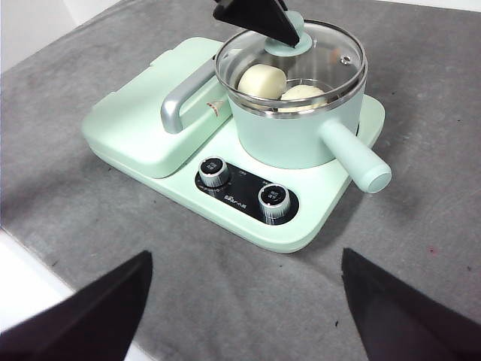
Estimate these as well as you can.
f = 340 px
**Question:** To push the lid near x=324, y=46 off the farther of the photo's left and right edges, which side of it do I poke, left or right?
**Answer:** right

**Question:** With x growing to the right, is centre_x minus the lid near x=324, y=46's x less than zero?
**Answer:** yes

